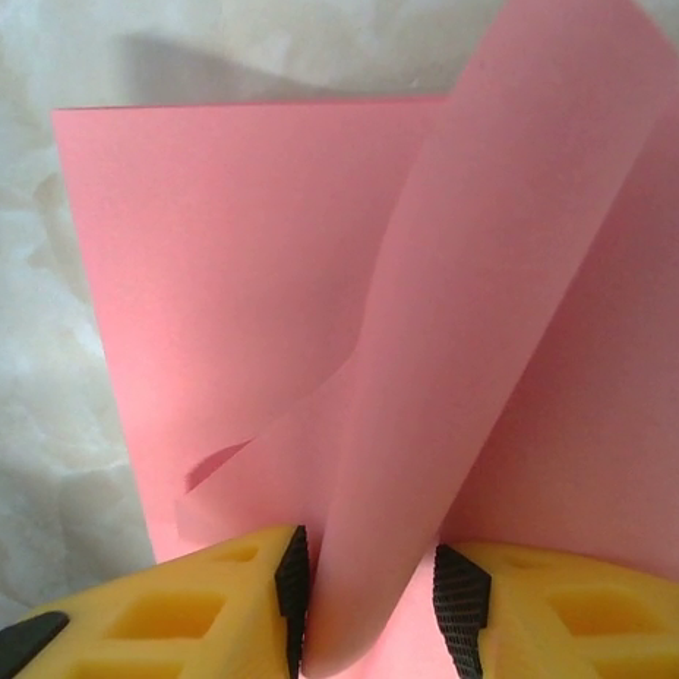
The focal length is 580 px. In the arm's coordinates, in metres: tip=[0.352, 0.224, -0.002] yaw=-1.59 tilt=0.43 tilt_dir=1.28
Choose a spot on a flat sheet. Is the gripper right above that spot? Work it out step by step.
Flat sheet: at (211, 269)
Going straight down, the gripper lands at: (390, 551)
Offset right in the image ≈ -0.026 m
Offset up in the image ≈ 0.046 m
Image right, in the arm's axes = (cos(yaw), sin(yaw)) = (cos(-1.59), sin(-1.59)) = (-0.019, -1.000)
Image up, in the arm's axes = (-sin(yaw), cos(yaw)) = (1.000, -0.019)
Move = offset right × image right + offset up × image up = -0.026 × (-0.019, -1.000) + 0.046 × (1.000, -0.019) = (0.046, 0.025) m
Goal = tip + move = (0.352, 0.224) + (0.046, 0.025) = (0.398, 0.249) m
Length of the move = √(0.046² + 0.025²) = 0.052 m
Lined up (within 0.02 m)? 0.052 ≥ 0.02, so no
